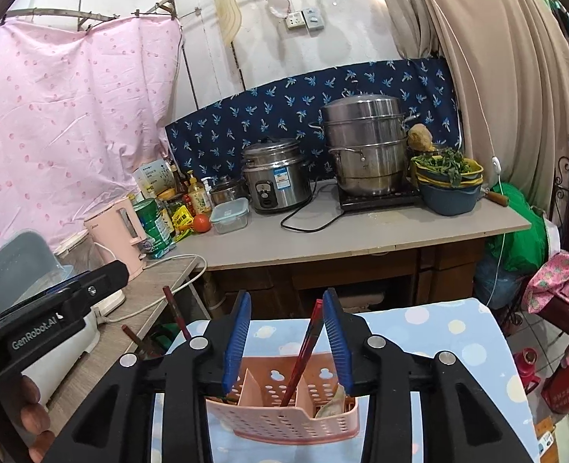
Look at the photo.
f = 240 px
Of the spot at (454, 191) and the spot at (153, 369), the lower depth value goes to the spot at (153, 369).
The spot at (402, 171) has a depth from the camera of 721mm.
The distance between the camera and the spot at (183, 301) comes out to 734mm.
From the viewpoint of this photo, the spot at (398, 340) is 349mm away.
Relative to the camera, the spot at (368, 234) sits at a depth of 633mm.
